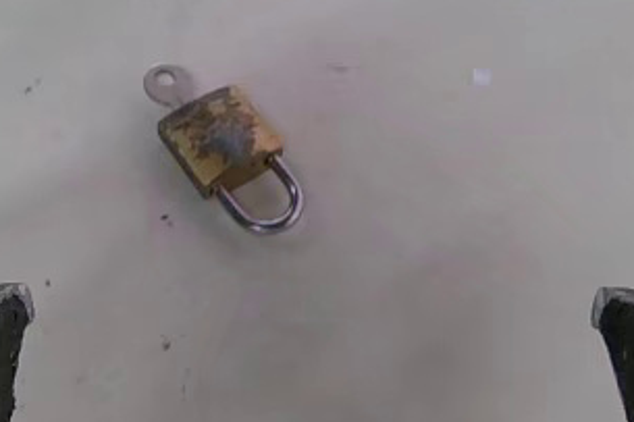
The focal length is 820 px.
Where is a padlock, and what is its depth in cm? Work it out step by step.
Location: (225, 144)
Endpoints: (187, 176), (260, 115)
Span in pixels = sqrt((260 - 187)^2 + (176 - 115)^2) = 95 px
Real span: about 2.3 cm
Depth = focal length * real span / span in pixels = 820 * 2.3 / 95 = 19.9 cm
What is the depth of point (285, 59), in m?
0.207
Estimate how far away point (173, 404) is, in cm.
16.3
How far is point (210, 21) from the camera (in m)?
0.213
